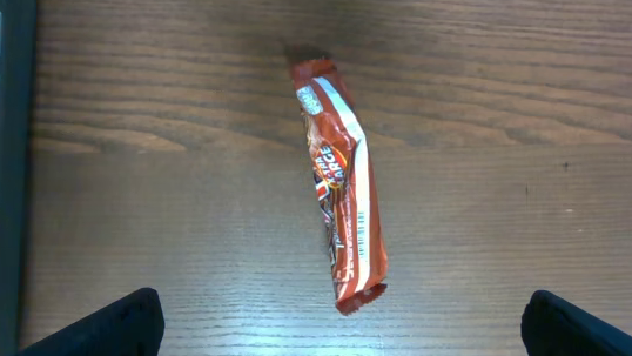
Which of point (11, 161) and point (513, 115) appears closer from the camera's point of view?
point (11, 161)

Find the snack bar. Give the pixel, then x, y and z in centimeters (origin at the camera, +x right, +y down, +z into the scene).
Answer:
(343, 189), at (1.9, 0.8, 25.4)

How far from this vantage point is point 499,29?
29.0 centimetres

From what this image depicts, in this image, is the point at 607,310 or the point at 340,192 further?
the point at 607,310

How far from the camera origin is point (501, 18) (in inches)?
11.44

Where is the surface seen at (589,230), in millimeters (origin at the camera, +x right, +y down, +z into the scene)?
(216, 42, 286)

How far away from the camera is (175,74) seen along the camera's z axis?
282 mm

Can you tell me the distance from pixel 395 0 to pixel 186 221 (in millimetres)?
227

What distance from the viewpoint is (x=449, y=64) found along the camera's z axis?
0.945 ft

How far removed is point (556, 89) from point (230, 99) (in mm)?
253

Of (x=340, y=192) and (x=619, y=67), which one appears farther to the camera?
(x=619, y=67)

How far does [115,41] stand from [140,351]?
254mm

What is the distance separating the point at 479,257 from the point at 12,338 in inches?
12.99

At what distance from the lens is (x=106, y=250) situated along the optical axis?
0.907ft

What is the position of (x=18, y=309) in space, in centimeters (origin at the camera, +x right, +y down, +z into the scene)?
(-20.3, 9.0, 27.2)

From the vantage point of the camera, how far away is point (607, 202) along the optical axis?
287mm

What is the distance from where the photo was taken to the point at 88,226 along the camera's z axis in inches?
10.89

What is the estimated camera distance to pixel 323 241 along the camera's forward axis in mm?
281
